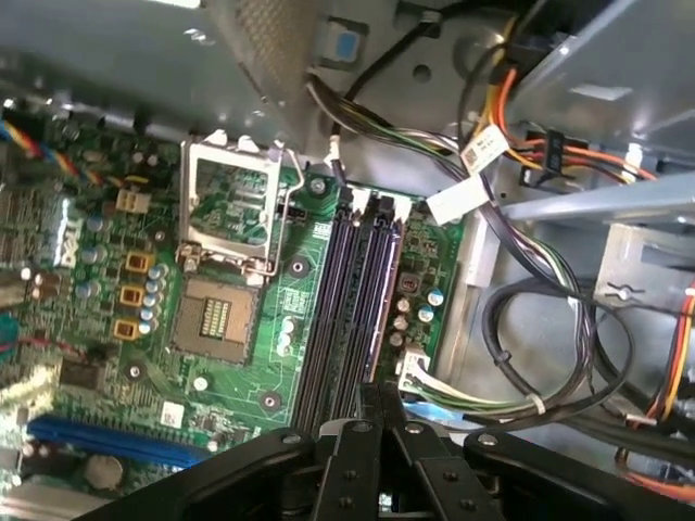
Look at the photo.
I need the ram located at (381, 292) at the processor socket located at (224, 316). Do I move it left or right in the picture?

left

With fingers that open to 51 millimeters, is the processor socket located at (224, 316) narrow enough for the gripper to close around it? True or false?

true

